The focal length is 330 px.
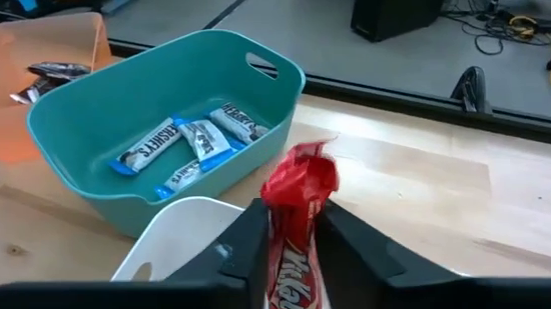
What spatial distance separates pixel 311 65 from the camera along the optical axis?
80.70 inches

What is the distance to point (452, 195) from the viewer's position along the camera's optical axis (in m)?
0.292

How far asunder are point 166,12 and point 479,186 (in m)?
2.766

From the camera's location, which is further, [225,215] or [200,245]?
[200,245]

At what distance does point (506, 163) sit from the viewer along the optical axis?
31.8 centimetres

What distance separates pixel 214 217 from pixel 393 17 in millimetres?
2315

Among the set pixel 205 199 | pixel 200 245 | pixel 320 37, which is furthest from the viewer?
pixel 320 37

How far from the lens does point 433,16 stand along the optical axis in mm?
2356

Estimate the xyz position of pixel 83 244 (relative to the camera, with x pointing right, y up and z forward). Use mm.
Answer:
(-154, -72, 255)

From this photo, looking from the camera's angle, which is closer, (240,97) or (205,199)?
(205,199)

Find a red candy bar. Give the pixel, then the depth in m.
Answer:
(296,232), 0.097 m

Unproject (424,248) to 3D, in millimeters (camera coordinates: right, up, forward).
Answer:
(116, -74, 257)

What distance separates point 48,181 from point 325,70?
186.8cm

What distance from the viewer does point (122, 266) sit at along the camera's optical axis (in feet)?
0.521

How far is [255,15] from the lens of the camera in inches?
100.61

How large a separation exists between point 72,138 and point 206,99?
5.64 inches

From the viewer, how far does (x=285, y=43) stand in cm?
224.0

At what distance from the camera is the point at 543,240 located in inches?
10.27
